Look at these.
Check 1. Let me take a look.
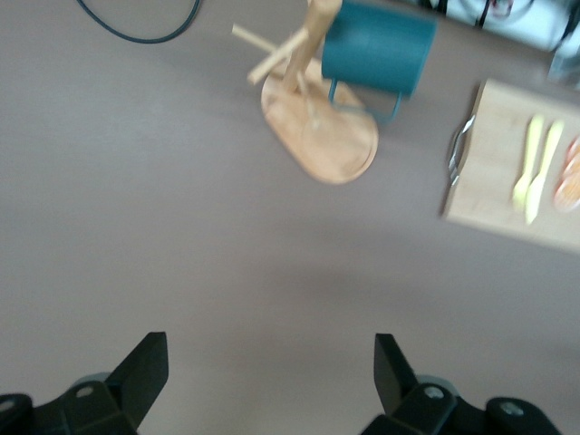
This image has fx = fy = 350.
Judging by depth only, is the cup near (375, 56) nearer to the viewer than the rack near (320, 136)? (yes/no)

yes

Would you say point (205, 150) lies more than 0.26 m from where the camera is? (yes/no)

yes

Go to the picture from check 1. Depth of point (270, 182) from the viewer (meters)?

0.579

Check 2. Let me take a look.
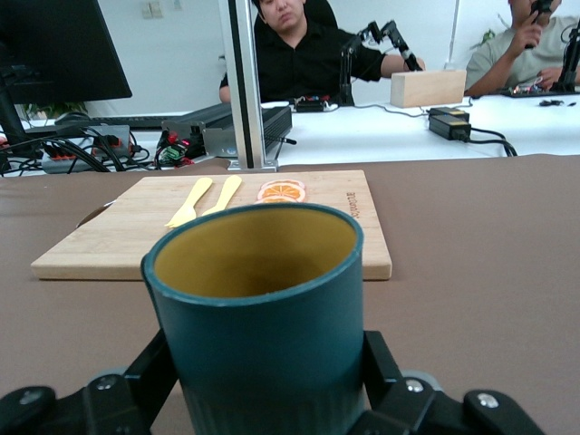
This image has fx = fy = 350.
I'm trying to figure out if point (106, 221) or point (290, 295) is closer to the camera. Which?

point (290, 295)

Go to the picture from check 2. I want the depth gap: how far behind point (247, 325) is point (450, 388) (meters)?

0.103

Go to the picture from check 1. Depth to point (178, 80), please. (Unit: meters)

0.541

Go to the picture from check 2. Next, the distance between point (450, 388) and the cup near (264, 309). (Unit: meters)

0.161

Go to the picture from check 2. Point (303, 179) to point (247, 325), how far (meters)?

0.391

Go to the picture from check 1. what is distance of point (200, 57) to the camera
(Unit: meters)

0.540

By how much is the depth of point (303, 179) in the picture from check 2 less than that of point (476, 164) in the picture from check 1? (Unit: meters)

0.126

